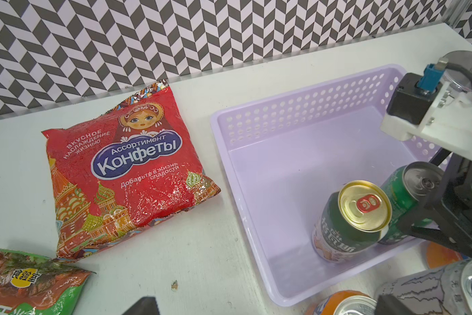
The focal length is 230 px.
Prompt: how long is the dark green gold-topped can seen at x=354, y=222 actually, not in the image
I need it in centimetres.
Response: ~11.1 cm

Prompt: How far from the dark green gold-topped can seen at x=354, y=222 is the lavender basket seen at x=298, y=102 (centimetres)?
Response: ~21.7 cm

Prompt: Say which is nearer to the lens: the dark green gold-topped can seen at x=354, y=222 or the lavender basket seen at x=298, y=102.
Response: The dark green gold-topped can

